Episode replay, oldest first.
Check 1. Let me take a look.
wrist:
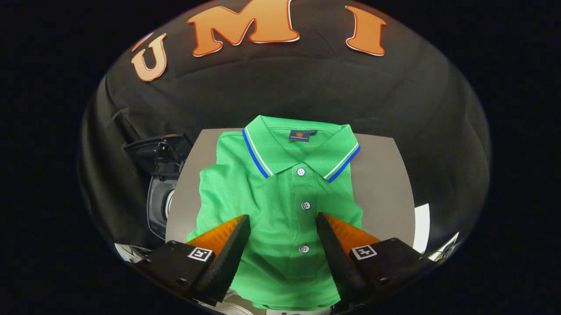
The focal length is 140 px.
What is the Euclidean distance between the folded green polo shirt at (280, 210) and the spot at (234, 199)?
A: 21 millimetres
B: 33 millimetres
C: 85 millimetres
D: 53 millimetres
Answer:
D
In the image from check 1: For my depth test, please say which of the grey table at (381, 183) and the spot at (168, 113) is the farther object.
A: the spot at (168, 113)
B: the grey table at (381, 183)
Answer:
A
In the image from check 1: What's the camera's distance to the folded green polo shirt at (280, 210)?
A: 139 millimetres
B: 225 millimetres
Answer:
A
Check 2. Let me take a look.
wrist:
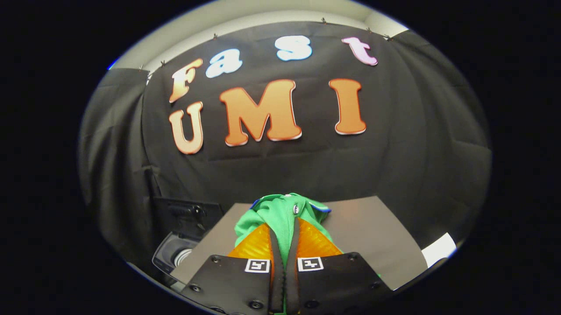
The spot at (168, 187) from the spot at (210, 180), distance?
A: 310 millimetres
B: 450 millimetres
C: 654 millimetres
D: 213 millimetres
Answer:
B
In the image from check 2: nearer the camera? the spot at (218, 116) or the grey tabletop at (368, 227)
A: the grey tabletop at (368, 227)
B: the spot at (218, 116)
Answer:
A
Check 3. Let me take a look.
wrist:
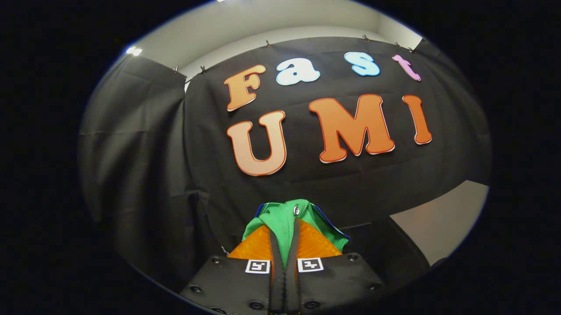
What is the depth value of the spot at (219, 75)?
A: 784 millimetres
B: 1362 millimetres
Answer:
A
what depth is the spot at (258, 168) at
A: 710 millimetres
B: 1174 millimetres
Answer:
A
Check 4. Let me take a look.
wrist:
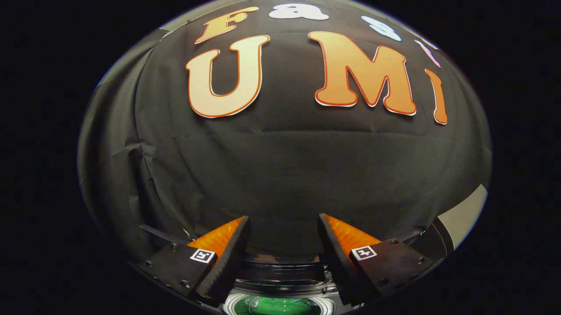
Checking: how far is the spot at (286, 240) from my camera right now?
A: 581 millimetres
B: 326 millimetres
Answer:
A
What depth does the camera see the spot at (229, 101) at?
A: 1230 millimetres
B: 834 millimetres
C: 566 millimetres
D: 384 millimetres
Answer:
D
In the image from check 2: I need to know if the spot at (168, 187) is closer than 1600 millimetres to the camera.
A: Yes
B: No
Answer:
A
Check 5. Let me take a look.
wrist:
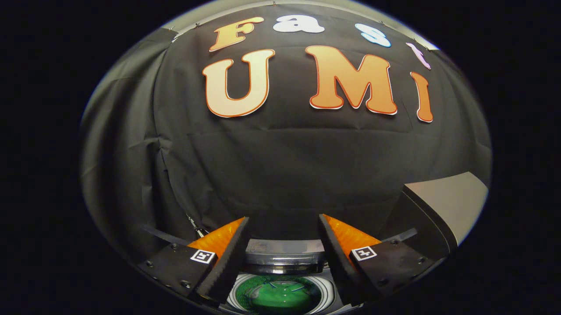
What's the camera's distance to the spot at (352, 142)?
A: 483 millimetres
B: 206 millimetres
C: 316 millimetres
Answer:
A
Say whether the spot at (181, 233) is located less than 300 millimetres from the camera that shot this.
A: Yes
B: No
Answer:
B
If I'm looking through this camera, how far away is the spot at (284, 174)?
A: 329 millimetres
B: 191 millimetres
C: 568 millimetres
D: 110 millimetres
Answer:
C
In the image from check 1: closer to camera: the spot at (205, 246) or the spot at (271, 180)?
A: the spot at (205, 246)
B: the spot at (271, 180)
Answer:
A
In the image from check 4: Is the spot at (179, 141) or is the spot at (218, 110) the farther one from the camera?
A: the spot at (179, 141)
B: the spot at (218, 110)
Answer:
A
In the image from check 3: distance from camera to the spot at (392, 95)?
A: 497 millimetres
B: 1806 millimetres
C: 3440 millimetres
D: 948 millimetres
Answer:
A
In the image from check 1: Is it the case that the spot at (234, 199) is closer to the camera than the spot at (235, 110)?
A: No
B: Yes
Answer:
B
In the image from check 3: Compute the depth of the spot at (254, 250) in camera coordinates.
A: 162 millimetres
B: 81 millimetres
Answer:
B
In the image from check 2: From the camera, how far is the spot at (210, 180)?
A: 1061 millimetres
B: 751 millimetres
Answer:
B
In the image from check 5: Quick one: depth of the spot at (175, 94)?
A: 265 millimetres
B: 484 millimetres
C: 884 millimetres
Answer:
B
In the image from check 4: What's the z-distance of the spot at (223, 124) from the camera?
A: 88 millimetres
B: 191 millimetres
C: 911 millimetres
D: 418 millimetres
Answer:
D
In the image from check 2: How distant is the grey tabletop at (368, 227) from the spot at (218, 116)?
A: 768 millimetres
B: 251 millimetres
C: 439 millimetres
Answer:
A
